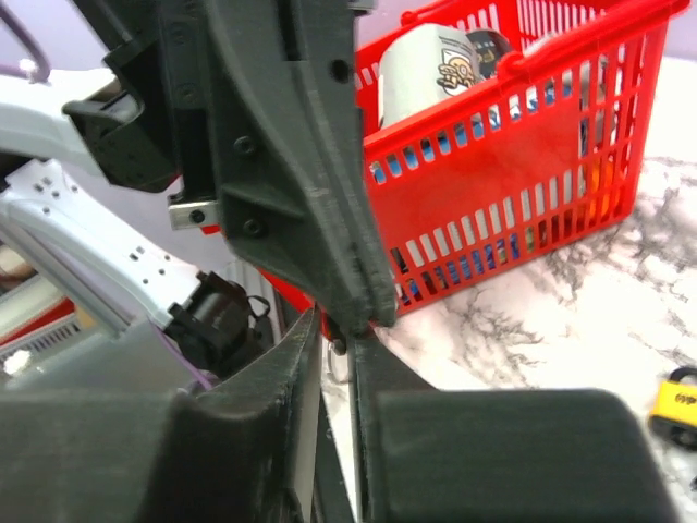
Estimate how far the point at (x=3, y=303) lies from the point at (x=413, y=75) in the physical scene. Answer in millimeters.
2272 mm
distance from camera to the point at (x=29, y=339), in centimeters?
165 cm
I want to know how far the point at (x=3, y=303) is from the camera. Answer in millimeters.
1930 mm
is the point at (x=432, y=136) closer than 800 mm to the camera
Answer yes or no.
yes
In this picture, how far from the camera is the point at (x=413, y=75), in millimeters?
408 mm
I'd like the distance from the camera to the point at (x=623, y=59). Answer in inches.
14 in
